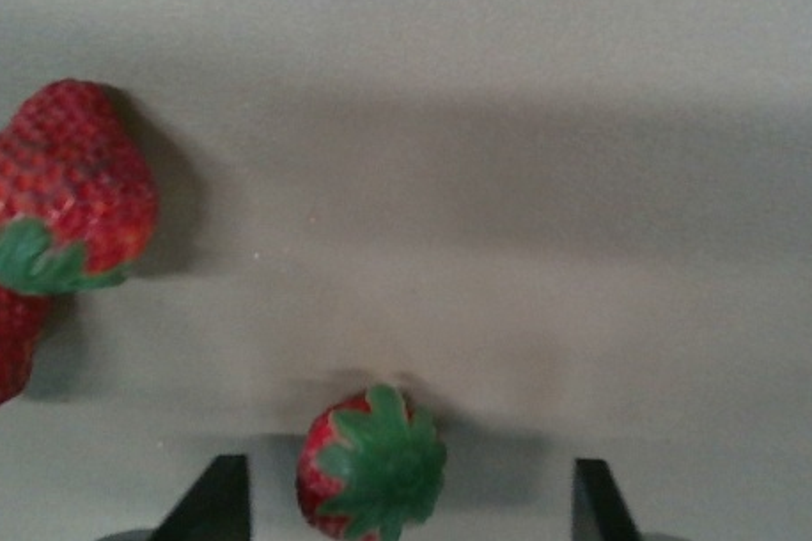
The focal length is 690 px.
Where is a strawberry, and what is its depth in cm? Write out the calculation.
Location: (57, 210)
Edges: (9, 124), (103, 286)
Apparent size = sqrt((103 - 9)**2 + (286 - 124)**2) = 187 px
True size ~ 3.3 cm
Depth = focal length * true size / apparent size = 690 * 3.3 / 187 = 12.2 cm
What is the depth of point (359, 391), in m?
0.153
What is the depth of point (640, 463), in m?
0.158
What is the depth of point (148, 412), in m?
0.155
